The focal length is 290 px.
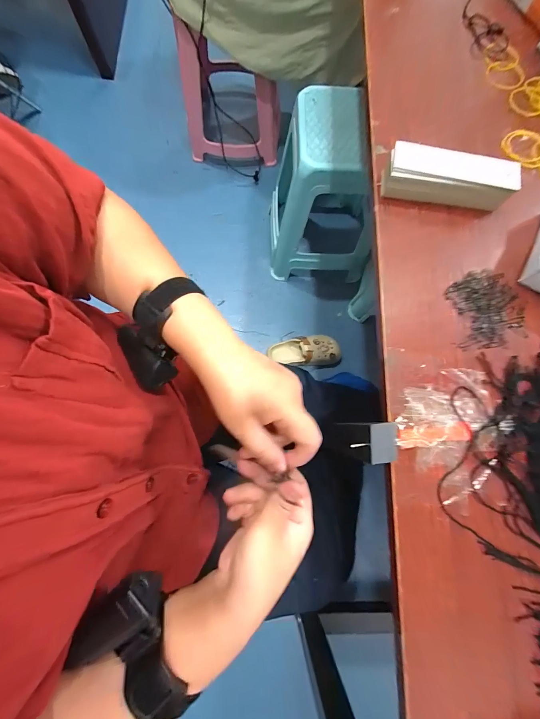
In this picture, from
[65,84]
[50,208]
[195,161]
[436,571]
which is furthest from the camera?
[65,84]

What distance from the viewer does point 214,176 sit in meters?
1.231

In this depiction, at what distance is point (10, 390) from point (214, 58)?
1.520 metres

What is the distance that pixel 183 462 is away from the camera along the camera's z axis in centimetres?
33.4

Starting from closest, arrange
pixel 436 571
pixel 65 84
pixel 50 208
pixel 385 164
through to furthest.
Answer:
pixel 50 208 < pixel 436 571 < pixel 385 164 < pixel 65 84

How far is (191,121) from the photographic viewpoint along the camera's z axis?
1124 millimetres

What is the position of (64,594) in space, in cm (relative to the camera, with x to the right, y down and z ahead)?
(-12.5, 14.4, 18.1)

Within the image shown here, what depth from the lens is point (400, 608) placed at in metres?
0.225

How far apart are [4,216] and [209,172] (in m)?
1.276

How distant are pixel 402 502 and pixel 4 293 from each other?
305mm

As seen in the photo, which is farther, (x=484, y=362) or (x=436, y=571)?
(x=484, y=362)

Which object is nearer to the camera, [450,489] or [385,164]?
[450,489]

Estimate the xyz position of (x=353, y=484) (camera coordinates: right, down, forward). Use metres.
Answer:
(0.150, 0.225, 0.525)

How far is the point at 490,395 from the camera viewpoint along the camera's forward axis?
26.7 centimetres

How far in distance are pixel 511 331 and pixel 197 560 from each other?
42.2 cm

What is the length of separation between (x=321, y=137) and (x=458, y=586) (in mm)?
819

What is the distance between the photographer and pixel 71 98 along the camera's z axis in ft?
4.618

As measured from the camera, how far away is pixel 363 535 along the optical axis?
0.829m

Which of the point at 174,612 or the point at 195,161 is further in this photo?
the point at 195,161

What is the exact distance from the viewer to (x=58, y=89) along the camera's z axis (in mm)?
1391

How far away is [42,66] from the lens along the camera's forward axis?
1419mm

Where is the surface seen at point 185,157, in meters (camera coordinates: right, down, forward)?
(-0.362, -0.868, 1.254)

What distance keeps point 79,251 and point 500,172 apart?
395 millimetres
